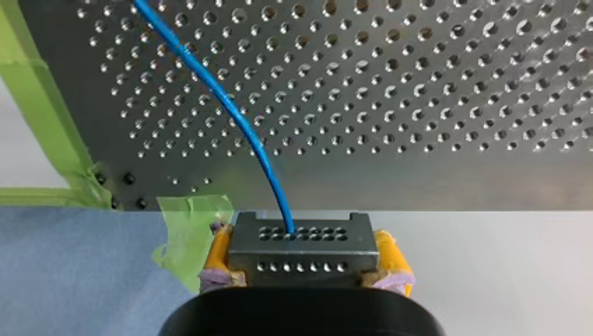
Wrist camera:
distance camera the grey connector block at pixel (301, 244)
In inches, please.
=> 5.1 in
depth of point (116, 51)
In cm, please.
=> 30.7 cm
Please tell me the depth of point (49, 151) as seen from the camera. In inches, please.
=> 14.9 in
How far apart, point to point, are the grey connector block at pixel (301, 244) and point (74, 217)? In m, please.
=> 0.491 m
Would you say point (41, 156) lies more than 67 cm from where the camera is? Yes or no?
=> No
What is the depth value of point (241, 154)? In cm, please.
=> 35.4 cm
